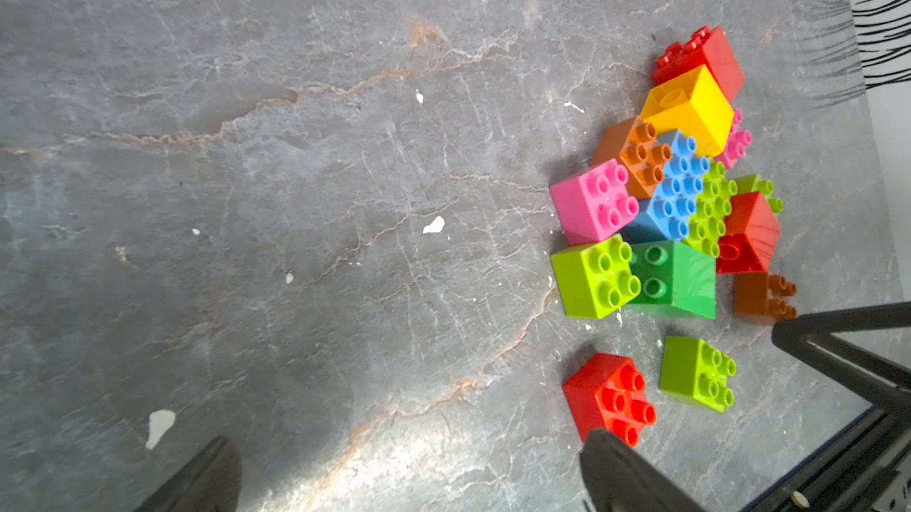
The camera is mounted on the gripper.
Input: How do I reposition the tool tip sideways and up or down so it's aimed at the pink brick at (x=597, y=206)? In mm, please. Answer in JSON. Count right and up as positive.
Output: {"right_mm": 95, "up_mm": 18}
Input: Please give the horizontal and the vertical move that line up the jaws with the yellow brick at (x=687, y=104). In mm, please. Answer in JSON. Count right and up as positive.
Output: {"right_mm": 160, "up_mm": 55}
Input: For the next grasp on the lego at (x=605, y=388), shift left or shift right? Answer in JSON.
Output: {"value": "right"}
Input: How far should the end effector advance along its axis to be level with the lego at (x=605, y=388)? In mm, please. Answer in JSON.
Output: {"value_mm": 66}
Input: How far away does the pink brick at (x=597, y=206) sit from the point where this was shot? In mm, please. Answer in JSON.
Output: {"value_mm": 186}
